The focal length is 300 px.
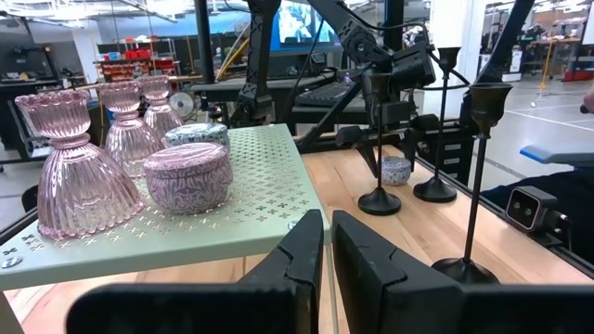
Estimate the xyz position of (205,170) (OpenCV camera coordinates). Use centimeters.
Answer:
(-6.5, 0.0, 20.9)

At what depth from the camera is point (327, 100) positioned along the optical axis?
102.4 centimetres

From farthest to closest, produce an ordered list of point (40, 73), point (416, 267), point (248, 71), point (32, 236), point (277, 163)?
point (40, 73)
point (248, 71)
point (277, 163)
point (32, 236)
point (416, 267)

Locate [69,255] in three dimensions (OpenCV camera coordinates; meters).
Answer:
(-0.141, 0.052, 0.182)

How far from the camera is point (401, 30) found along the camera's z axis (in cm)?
70.5

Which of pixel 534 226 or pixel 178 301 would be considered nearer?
pixel 178 301

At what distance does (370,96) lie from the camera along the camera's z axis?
0.528 meters

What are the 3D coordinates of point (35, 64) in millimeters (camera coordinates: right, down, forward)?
(-2900, -1162, 3268)

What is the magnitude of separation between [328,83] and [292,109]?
32.5 centimetres

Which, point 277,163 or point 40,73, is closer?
point 277,163

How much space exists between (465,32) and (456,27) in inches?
4.35

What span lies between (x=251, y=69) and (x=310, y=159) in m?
0.252

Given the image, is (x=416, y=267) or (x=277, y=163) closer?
(x=416, y=267)

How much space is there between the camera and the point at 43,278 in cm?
17.3

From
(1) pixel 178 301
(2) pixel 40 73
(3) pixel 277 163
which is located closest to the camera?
(1) pixel 178 301

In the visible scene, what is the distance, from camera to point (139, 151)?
12.01 inches

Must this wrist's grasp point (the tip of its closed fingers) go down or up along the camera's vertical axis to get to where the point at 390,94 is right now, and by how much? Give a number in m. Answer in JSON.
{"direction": "up", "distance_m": 0.149}

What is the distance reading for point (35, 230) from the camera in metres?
0.212

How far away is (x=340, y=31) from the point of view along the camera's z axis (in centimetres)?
55.8

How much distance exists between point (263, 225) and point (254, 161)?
123 mm

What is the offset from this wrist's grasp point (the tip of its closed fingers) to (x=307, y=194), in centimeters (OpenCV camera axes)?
(-0.4, -0.1, 11.9)

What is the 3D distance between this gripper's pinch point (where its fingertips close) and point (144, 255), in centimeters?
12.9

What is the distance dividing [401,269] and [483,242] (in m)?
0.391

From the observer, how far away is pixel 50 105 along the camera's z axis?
0.634 feet

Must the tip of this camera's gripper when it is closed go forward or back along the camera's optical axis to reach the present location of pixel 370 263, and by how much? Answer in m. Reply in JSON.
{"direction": "back", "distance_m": 0.042}

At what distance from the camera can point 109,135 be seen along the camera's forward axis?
0.996 ft

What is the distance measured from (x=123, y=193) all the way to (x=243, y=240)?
0.108 metres
